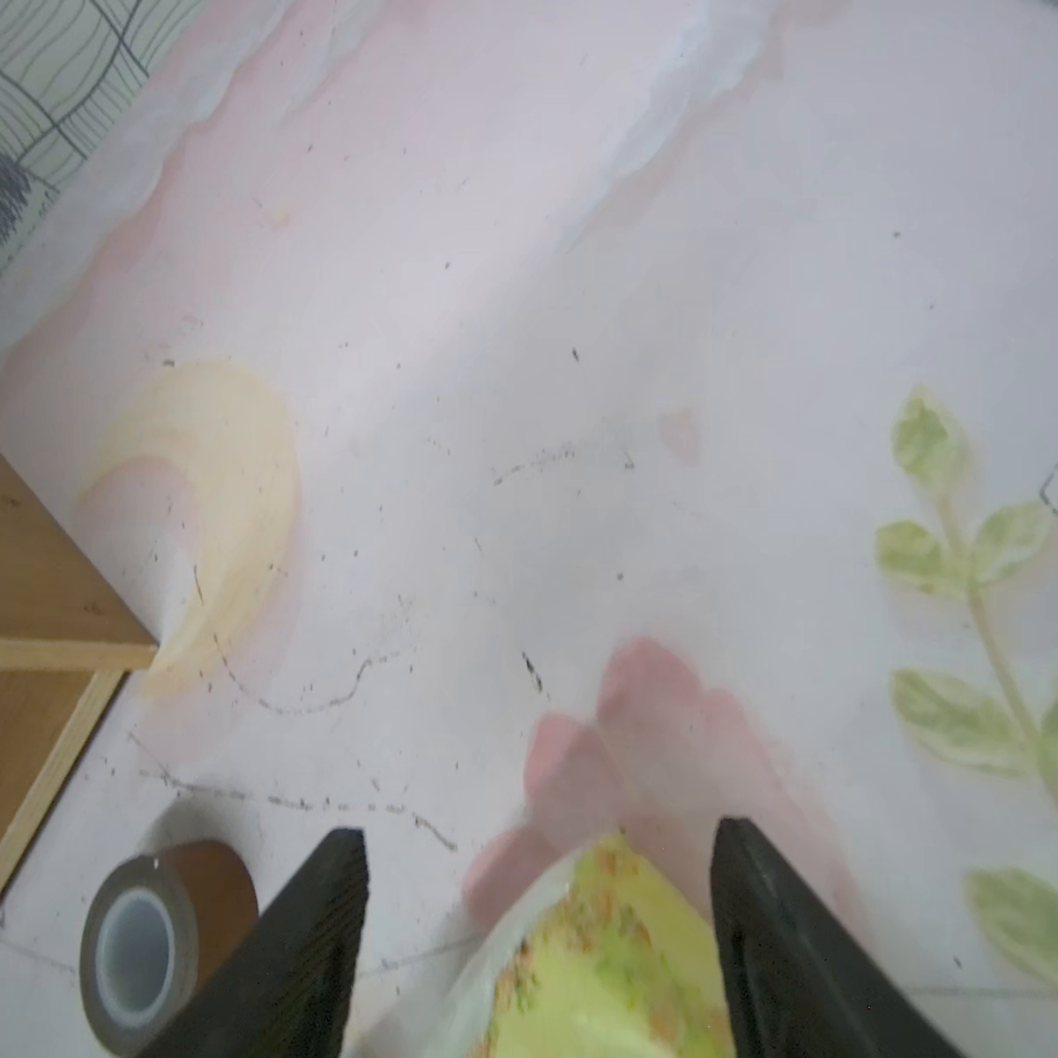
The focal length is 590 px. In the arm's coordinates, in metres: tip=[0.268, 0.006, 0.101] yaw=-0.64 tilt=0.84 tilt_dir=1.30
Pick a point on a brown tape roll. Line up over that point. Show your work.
Brown tape roll: at (175, 912)
Spot straight below the gripper: (651, 793)
Error right in the picture: about -0.154 m
Error up in the picture: about -0.039 m
Picture right, in the arm's axes = (cos(yaw), sin(yaw)) = (cos(-0.64), sin(-0.64)) = (0.802, -0.597)
Picture up, in the arm's axes = (-sin(yaw), cos(yaw)) = (0.597, 0.802)
Move = error right * picture right + error up * picture up = -0.154 * (0.802, -0.597) + (-0.039) * (0.597, 0.802) = (-0.147, 0.061) m
New position = tip + move = (0.268, 0.006) + (-0.147, 0.061) = (0.121, 0.067) m
Length of the move = sqrt((-0.147)^2 + 0.061^2) = 0.159 m
Lined up to begin with (within 0.02 m)? 0.159 >= 0.02, so no
